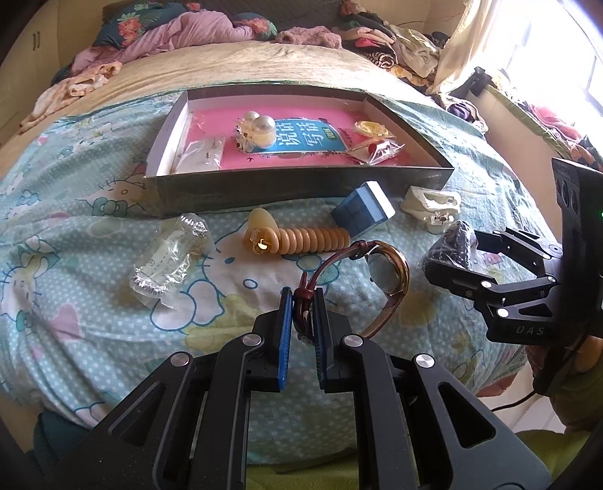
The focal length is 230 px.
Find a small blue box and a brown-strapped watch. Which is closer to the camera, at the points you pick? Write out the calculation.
Small blue box: pixel (367, 208), depth ≈ 15.6 cm
Brown-strapped watch: pixel (388, 266), depth ≈ 12.9 cm
Depths: 12.9 < 15.6
Closer: brown-strapped watch
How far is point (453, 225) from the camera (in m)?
0.17
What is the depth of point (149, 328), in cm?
11.5
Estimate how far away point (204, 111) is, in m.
0.28
